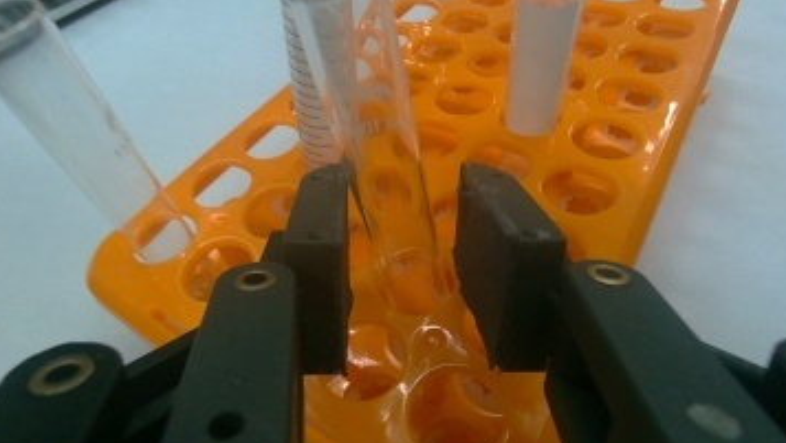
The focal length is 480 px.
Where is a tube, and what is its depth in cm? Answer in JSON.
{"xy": [5, 36], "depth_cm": 7.7}
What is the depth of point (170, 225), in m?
0.124
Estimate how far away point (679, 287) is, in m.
0.157
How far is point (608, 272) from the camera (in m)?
0.073
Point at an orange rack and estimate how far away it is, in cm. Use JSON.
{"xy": [423, 413], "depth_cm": 9.7}
